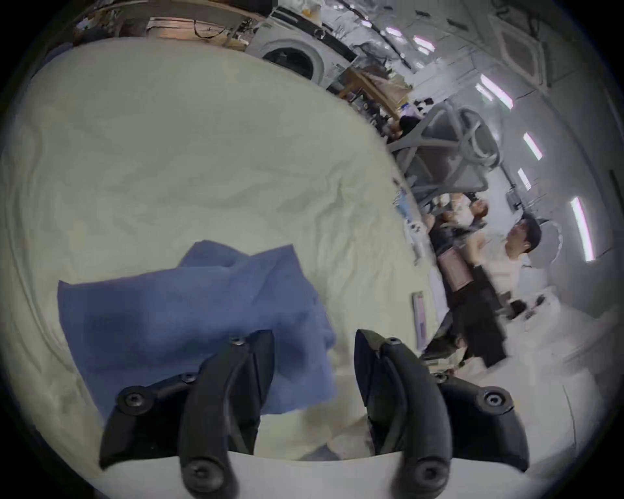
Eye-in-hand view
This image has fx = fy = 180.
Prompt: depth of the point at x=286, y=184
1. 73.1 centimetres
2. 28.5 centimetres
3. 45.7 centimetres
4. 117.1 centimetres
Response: 2

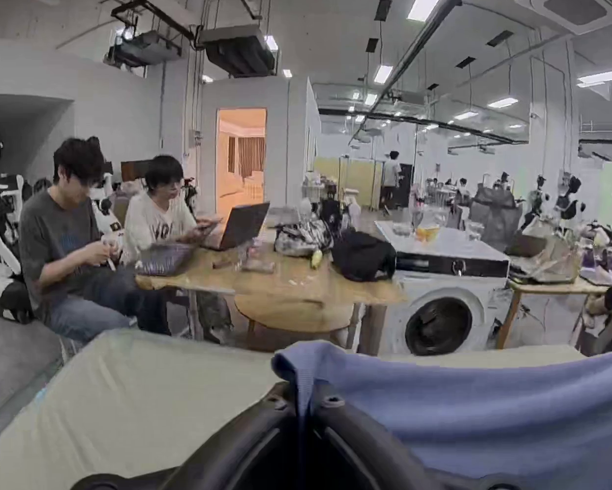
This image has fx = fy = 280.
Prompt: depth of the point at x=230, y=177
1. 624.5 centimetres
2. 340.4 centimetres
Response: 1

